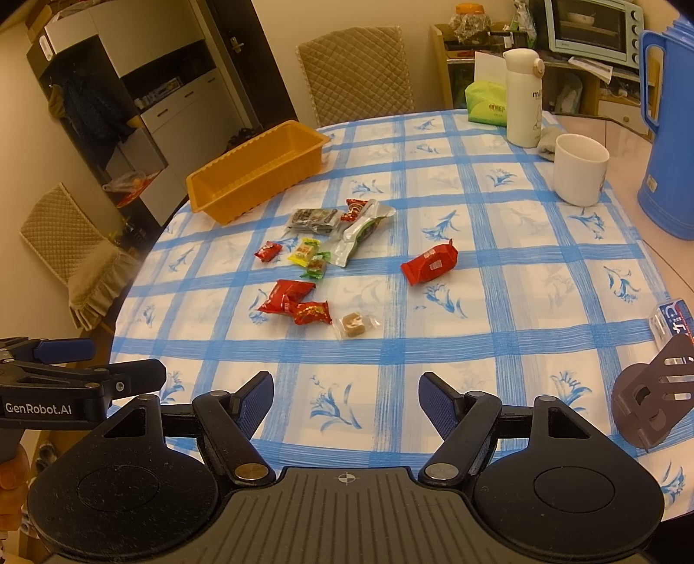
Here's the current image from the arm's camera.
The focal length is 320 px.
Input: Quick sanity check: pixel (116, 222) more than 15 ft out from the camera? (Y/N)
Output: N
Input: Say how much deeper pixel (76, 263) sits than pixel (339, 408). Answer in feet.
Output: 4.1 ft
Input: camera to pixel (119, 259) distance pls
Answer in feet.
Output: 4.9 ft
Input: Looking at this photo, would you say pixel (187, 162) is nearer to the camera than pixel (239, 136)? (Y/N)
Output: Y
